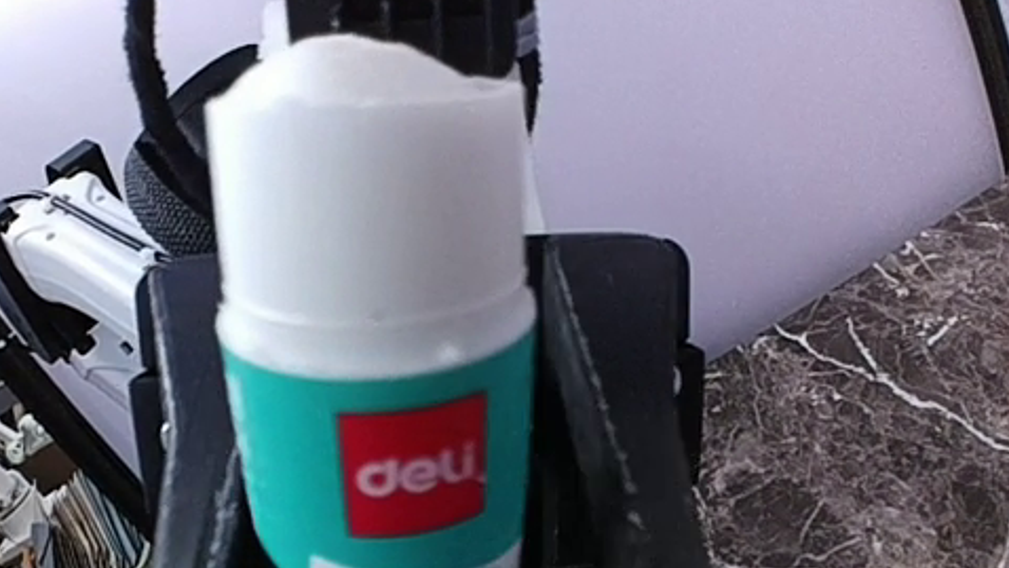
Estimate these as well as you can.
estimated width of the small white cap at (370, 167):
2 centimetres
